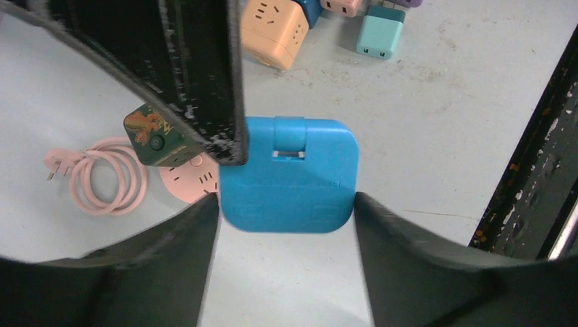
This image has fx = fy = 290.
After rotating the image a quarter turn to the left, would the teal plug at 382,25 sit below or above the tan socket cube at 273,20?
above
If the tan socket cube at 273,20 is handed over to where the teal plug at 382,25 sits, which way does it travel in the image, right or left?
right
